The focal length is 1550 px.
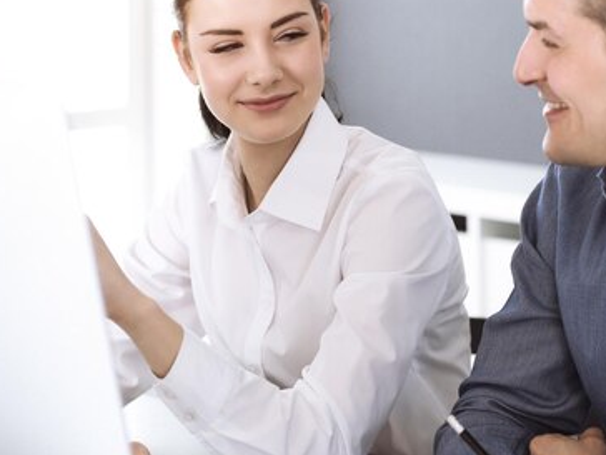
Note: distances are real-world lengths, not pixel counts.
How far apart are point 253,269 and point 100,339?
1.09m

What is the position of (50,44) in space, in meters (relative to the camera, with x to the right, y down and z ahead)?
(-0.72, -0.52, 4.43)

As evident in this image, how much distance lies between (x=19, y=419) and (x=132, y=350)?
3.08 ft

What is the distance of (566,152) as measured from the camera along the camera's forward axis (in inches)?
73.4

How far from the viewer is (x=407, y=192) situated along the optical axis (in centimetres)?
215

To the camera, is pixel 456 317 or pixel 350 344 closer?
pixel 350 344

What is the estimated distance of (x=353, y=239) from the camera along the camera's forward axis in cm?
215

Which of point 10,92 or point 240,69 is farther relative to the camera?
point 240,69

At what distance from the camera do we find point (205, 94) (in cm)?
225

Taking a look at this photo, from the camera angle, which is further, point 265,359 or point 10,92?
point 265,359

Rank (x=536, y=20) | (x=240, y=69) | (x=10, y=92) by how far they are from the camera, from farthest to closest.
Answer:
(x=240, y=69)
(x=536, y=20)
(x=10, y=92)

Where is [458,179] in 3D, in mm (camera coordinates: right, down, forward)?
(438, -136, 4356)

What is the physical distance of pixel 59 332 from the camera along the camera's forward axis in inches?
47.9

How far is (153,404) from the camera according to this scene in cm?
224

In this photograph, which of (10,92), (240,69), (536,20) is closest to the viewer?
(10,92)

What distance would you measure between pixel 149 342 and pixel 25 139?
593 mm

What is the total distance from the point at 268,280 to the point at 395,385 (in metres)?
0.31

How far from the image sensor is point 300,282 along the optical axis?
2258mm

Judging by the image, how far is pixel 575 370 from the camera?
206 centimetres

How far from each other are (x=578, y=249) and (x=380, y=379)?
31 centimetres

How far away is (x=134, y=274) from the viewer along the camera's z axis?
2414 millimetres

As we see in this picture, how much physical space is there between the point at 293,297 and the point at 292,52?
0.35m

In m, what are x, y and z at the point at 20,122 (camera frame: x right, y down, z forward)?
(-0.21, -0.08, 1.19)
